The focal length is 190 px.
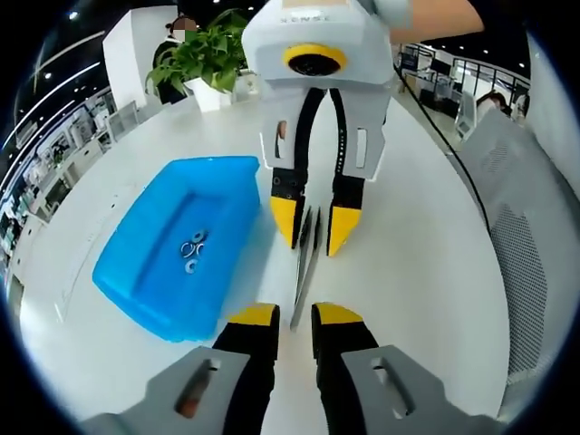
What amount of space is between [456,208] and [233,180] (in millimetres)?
282

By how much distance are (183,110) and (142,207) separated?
739 mm

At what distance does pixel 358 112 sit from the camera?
0.341ft

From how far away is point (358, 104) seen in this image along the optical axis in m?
0.101

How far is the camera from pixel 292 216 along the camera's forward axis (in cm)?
14.4

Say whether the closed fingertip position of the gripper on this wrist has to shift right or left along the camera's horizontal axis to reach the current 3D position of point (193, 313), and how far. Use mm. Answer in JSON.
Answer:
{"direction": "left", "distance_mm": 63}

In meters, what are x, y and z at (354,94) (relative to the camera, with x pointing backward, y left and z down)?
(-0.098, -0.038, -0.078)

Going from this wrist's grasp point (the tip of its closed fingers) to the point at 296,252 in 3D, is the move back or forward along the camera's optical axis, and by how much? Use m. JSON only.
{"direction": "forward", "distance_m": 0.050}

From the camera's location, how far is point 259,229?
0.184 meters

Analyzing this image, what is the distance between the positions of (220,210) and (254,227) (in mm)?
48

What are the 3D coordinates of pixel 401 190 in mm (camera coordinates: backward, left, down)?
(-211, -136, -35)

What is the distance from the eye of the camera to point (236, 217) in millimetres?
151

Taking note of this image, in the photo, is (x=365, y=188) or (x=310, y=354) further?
(x=365, y=188)

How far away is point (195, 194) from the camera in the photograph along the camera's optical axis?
22.1 centimetres

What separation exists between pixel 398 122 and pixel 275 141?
0.406 m

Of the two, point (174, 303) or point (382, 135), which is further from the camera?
point (174, 303)

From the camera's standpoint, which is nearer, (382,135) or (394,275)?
(382,135)

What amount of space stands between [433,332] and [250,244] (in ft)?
0.597

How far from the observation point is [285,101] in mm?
113

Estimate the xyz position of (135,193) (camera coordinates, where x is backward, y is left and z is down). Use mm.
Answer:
(-247, 275, -44)

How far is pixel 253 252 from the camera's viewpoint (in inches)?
6.59

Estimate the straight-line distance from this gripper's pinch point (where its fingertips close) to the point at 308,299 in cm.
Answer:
2.3

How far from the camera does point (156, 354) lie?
0.098 meters

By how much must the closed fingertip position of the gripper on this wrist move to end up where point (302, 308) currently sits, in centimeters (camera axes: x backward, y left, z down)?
(-1.7, -0.3, 0.9)

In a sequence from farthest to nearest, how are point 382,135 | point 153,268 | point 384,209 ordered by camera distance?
point 384,209
point 153,268
point 382,135

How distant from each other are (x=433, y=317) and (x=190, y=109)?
908 millimetres

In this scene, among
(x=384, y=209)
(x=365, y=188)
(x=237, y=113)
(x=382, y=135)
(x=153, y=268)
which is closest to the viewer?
(x=382, y=135)
